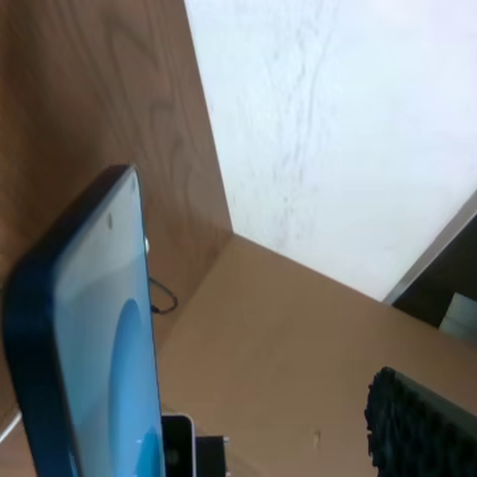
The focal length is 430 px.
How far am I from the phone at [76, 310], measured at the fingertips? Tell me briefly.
About 3.5 cm.
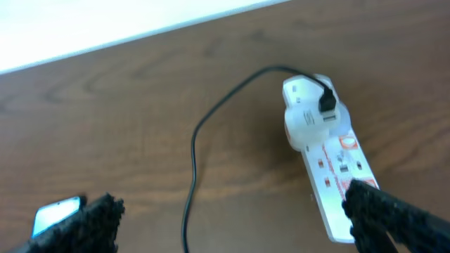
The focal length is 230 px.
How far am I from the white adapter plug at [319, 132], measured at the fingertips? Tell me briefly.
About 19.0 cm.
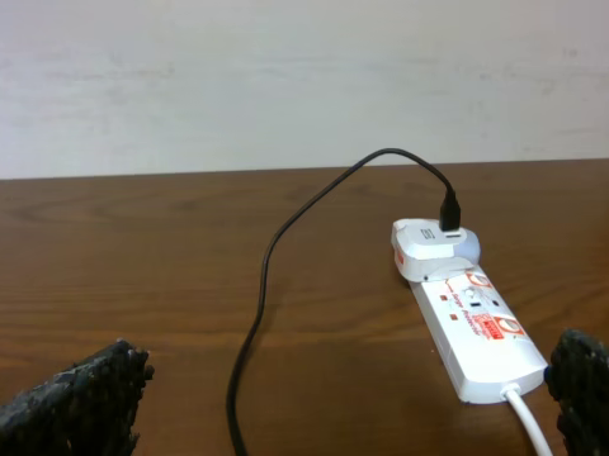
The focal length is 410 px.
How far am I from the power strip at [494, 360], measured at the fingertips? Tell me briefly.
About 22.1 cm.
